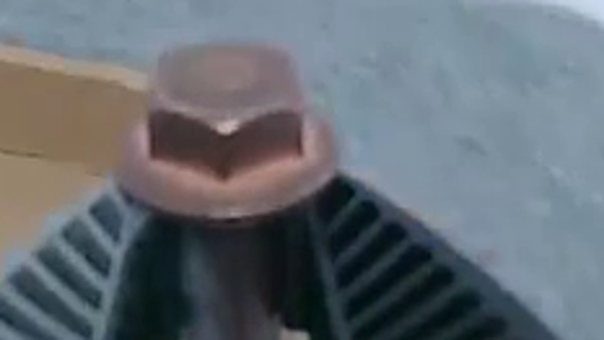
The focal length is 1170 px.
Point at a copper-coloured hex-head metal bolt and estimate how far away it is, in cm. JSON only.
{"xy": [226, 146], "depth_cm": 10.8}
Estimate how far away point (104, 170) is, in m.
0.351
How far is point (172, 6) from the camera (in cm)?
42.6
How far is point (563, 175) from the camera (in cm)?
46.4
